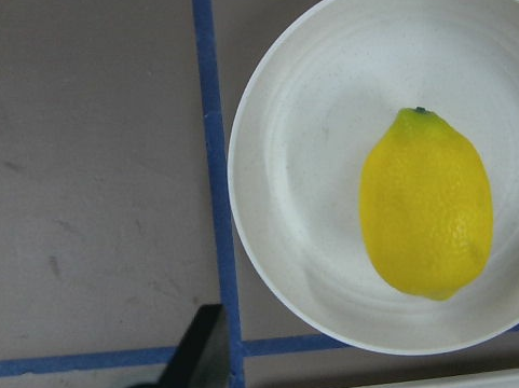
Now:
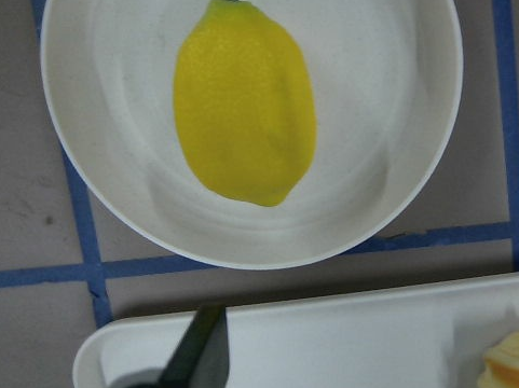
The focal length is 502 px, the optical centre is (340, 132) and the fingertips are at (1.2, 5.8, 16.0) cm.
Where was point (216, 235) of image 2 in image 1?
[365, 318]
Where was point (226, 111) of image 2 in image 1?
[430, 221]
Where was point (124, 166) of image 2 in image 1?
[283, 251]
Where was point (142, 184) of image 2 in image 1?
[299, 269]
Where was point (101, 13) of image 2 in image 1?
[275, 108]
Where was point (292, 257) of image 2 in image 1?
[441, 342]
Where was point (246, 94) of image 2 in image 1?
[451, 206]
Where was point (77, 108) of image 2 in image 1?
[248, 197]
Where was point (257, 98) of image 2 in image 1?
[459, 210]
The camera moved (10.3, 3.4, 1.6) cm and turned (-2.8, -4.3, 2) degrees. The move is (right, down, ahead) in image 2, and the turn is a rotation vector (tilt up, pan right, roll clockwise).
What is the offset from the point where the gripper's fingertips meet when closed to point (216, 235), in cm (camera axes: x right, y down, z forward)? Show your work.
In image 1: (365, 318)
Lens distortion: small
Without the rotation = (365, 318) rotated by (2.8, 4.3, -2) degrees = (408, 290)
Shift in x = 408 - 216 = 192 px
Pixels from centre = 408 - 340 = 68 px
Depth = (focal length · move right - pixels from centre · move ahead) / shift = (502 · 10.3 - 68 · 1.6) / 192 = (5170.6 - 108.8) / 192 = 5061.8 / 192 = 26.4 cm
Right of the camera = (x - centre x) · depth / focal length = (216 - 340) · 26.4 / 502 = -6.5 cm
Down from the camera = (y - centre y) · depth / focal length = (235 - 132) · 26.4 / 502 = 5.4 cm
From the fingertips = (right, down, depth) - fingertips = (-6.5, 5.4, 26.4) - (1.2, 5.8, 16.0) = (-7.7, -0.4, 10.4) cm
Between the fingers? no
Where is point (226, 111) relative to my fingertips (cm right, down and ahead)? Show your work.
In image 1: (430, 221)
Lens distortion: small
Without the rotation = (430, 221) rotated by (2.8, 4.3, -2) degrees = (471, 193)
Shift in x = 471 - 226 = 245 px
Pixels from centre = 471 - 340 = 131 px
Depth = (focal length · move right - pixels from centre · move ahead) / shift = (502 · 10.3 - 131 · 1.6) / 245 = (5170.6 - 209.6) / 245 = 4961 / 245 = 20.2 cm
Right of the camera = (x - centre x) · depth / focal length = (226 - 340) · 20.2 / 502 = -4.6 cm
Down from the camera = (y - centre y) · depth / focal length = (111 - 132) · 20.2 / 502 = -0.8 cm
From the fingertips = (right, down, depth) - fingertips = (-4.6, -0.8, 20.2) - (1.2, 5.8, 16.0) = (-5.8, -6.6, 4.2) cm
Between the fingers? no
